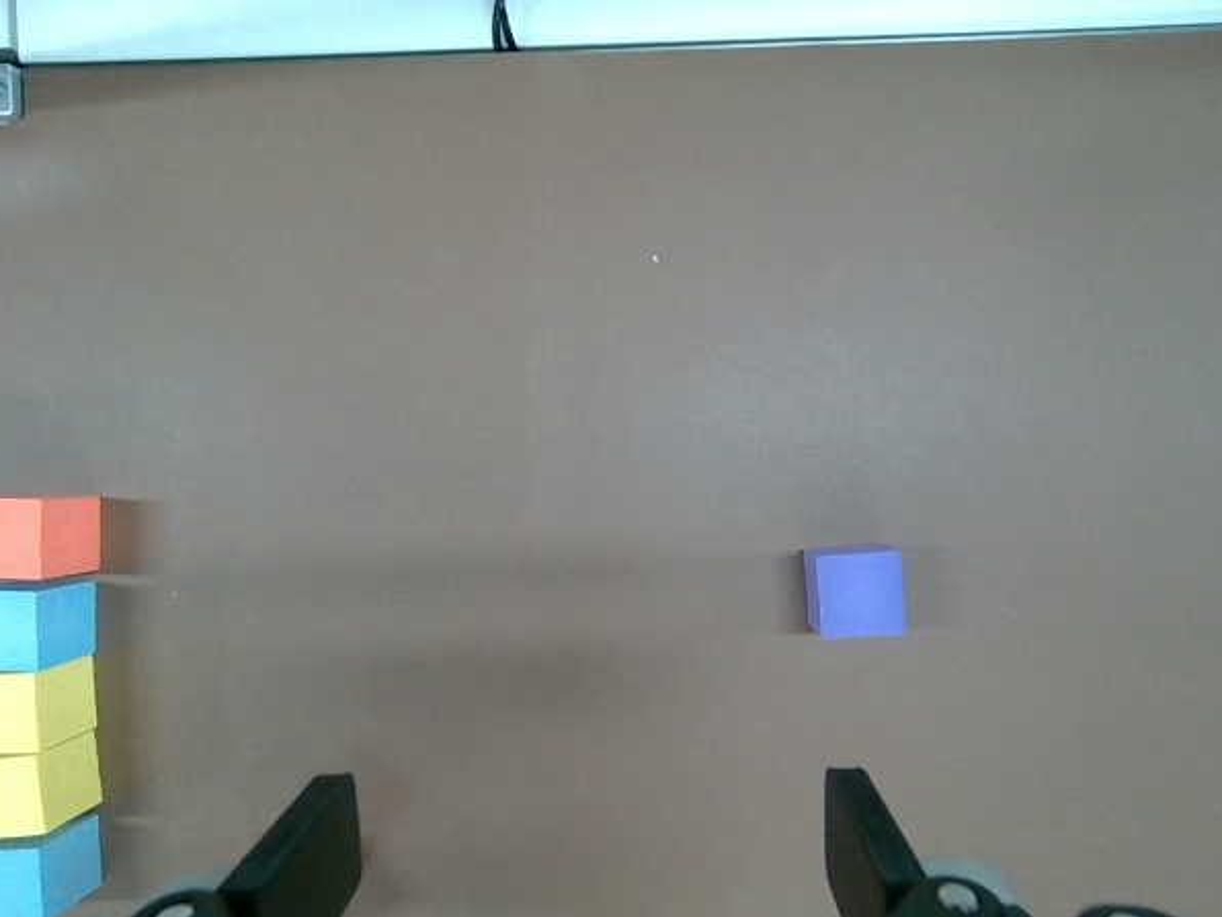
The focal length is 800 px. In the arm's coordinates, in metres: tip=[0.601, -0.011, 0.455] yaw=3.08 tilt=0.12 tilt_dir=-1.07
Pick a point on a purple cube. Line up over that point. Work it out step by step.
Purple cube: pixel (856, 583)
Going straight down, the gripper lands at: (663, 562)
Offset right in the picture ≈ 0.137 m
Offset up in the picture ≈ -0.011 m
Picture right, in the arm's axes = (cos(yaw), sin(yaw)) = (cos(3.08), sin(3.08)) = (-0.998, 0.062)
Picture up, in the arm's axes = (-sin(yaw), cos(yaw)) = (-0.062, -0.998)
Move = offset right × picture right + offset up × picture up = 0.137 × (-0.998, 0.062) + (-0.011) × (-0.062, -0.998) = (-0.136, 0.019) m
Target = tip + move = (0.601, -0.011) + (-0.136, 0.019) = (0.465, 0.008) m
Length of the move = √((-0.136)² + 0.019²) = 0.137 m
Lined up before the move (within 0.02 m)? 0.137 ≥ 0.02, so no
